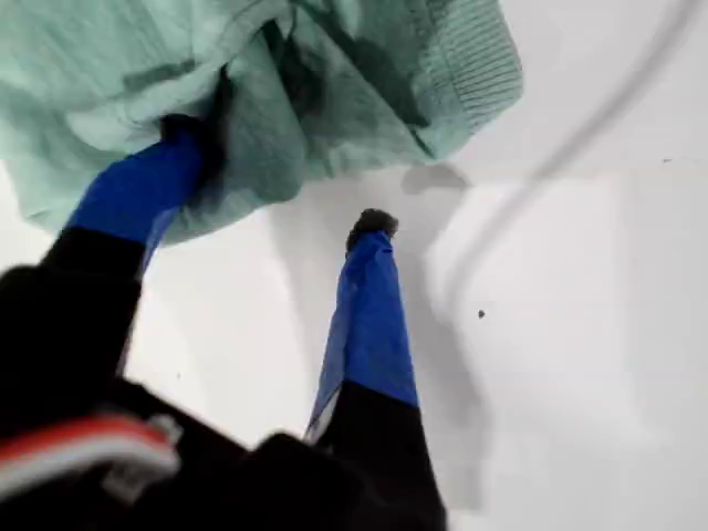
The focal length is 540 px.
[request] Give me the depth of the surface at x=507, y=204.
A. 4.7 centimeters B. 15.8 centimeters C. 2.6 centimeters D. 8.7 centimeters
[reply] B
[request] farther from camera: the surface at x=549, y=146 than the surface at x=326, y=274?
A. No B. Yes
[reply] A
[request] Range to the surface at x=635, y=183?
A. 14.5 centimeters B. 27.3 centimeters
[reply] A
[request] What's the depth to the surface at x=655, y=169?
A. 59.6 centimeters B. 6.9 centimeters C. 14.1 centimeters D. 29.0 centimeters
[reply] C
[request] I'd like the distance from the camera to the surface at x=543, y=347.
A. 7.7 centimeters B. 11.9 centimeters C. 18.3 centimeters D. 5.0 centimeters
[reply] C
